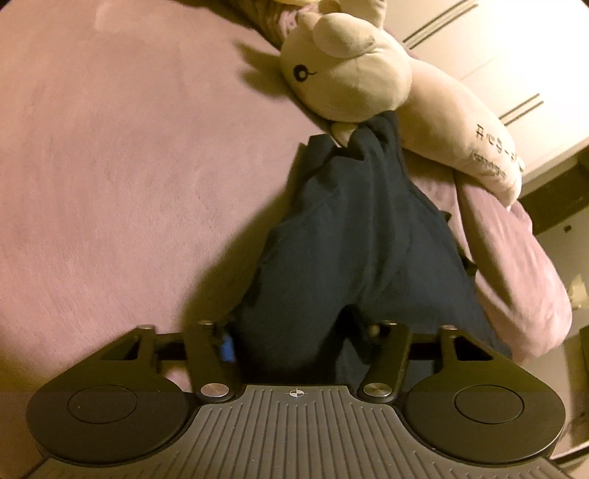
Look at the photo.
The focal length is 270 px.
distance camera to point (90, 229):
5 in
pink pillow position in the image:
(515, 265)
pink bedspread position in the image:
(122, 177)
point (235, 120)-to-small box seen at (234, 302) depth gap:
no small box in view
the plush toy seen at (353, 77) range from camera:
11 in
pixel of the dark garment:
(353, 254)
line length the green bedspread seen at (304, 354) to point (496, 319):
not in the image
